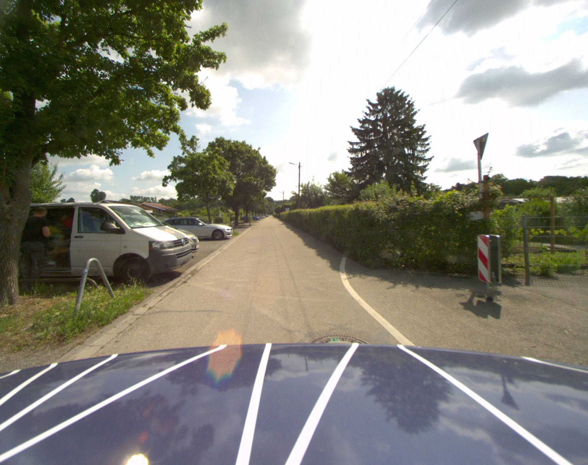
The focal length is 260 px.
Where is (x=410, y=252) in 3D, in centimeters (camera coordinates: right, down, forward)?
(283, 48, 666)

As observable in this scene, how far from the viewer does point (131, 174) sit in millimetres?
4707

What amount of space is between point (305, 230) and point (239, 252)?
365 inches

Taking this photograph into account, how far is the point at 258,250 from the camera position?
1148 cm

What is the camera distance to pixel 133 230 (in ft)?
18.9

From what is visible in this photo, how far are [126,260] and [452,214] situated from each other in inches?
285

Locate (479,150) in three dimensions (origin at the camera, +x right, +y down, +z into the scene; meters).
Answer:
(3.97, -1.79, 5.86)

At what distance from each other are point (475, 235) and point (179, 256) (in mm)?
6661

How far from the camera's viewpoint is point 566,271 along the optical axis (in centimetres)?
621

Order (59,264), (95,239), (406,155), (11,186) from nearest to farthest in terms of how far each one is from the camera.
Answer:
(11,186) → (59,264) → (95,239) → (406,155)

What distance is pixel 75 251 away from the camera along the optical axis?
5141mm

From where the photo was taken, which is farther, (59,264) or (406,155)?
(406,155)

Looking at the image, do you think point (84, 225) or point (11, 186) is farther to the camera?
point (84, 225)

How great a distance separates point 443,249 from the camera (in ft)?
20.9

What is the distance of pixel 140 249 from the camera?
5.21 m

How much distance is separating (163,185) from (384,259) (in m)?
14.9

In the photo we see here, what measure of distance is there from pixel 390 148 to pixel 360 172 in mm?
5068

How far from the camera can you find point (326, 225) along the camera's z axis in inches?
483

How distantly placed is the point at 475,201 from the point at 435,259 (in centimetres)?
165

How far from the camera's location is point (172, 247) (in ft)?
19.4

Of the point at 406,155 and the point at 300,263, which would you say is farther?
the point at 406,155

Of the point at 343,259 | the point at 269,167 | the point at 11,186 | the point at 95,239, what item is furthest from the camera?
the point at 269,167

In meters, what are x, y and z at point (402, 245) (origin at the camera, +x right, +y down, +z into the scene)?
(2.68, 0.31, 6.76)
